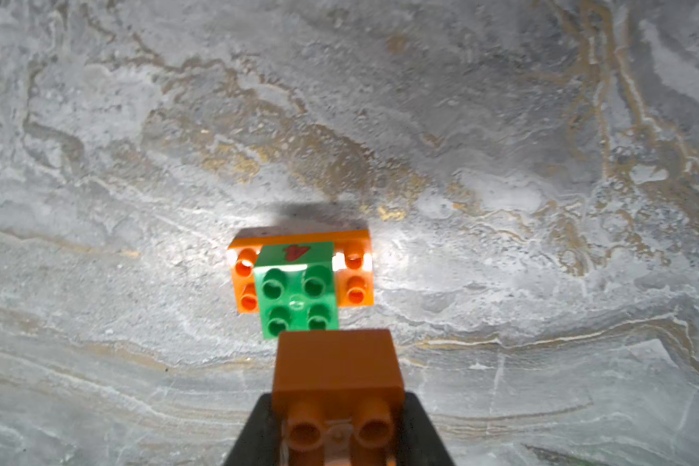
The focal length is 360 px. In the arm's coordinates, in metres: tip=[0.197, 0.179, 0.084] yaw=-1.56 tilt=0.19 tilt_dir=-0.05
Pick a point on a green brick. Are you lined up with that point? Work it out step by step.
Green brick: pixel (294, 279)
Spot straight below the gripper: (343, 415)
Gap right in the picture ≈ -0.019 m
Gap up in the picture ≈ 0.012 m
Picture right, in the arm's axes = (cos(yaw), sin(yaw)) = (cos(-1.56), sin(-1.56)) = (0.011, -1.000)
Picture up, in the arm's axes = (-sin(yaw), cos(yaw)) = (1.000, 0.011)
Move = gap right · picture right + gap up · picture up = -0.019 · (0.011, -1.000) + 0.012 · (1.000, 0.011) = (0.012, 0.019) m
Goal = tip + move = (0.197, 0.179) + (0.012, 0.019) = (0.209, 0.198) m
Distance to move = √(0.012² + 0.019²) = 0.022 m
Lined up (within 0.02 m)? 0.022 ≥ 0.02, so no
